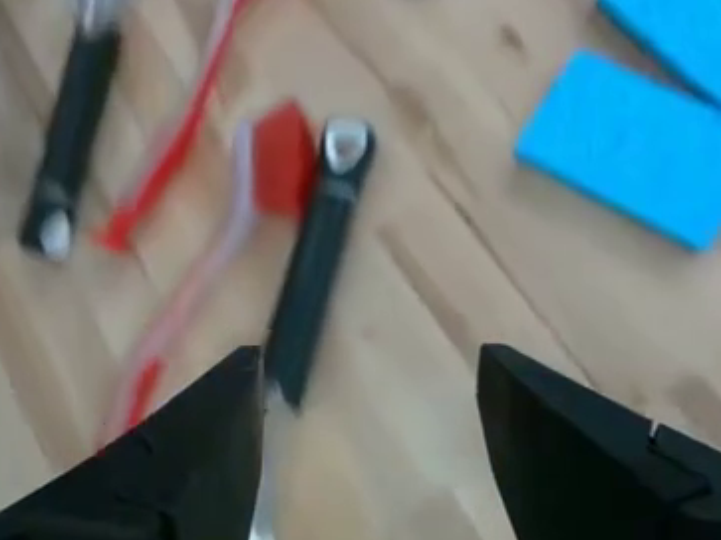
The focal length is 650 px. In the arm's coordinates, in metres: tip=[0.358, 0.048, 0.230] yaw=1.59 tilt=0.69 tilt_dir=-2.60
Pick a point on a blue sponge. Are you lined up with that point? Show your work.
Blue sponge: at (620, 135)
Going straight down, the gripper lands at: (525, 409)
Error right in the picture ≈ 0.056 m
Error up in the picture ≈ 0.133 m
Picture right, in the arm's axes = (cos(yaw), sin(yaw)) = (cos(1.59), sin(1.59)) = (-0.019, 1.000)
Picture up, in the arm's axes = (-sin(yaw), cos(yaw)) = (-1.000, -0.019)
Move = error right × picture right + error up × picture up = 0.056 × (-0.019, 1.000) + 0.133 × (-1.000, -0.019) = (-0.134, 0.053) m
Target = tip + move = (0.358, 0.048) + (-0.134, 0.053) = (0.224, 0.101) m
Distance to move = √((-0.134)² + 0.053²) = 0.144 m
Lined up (within 0.02 m)? 0.144 ≥ 0.02, so no
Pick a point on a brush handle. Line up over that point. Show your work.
Brush handle: at (96, 46)
Going straight down, the gripper lands at: (525, 409)
Error right in the picture ≈ -0.257 m
Error up in the picture ≈ 0.238 m
Picture right, in the arm's axes = (cos(yaw), sin(yaw)) = (cos(1.59), sin(1.59)) = (-0.019, 1.000)
Picture up, in the arm's axes = (-sin(yaw), cos(yaw)) = (-1.000, -0.019)
Move = error right × picture right + error up × picture up = -0.257 × (-0.019, 1.000) + 0.238 × (-1.000, -0.019) = (-0.233, -0.262) m
Target = tip + move = (0.358, 0.048) + (-0.233, -0.262) = (0.125, -0.214) m
Distance to move = √((-0.233)² + (-0.262)²) = 0.351 m
Lined up to begin with (within 0.02 m)? 0.351 ≥ 0.02, so no
